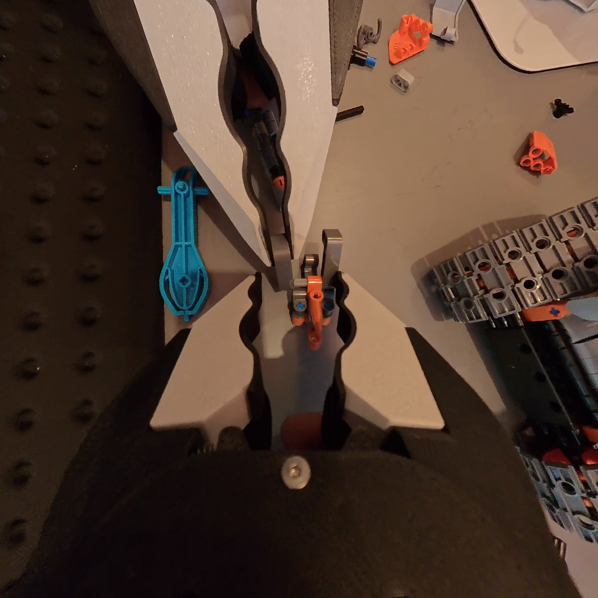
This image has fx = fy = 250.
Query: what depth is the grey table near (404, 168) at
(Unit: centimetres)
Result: 18.8 cm
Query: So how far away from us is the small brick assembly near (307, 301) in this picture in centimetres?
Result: 13.7 cm
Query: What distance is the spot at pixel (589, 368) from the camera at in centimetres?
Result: 12.6 cm
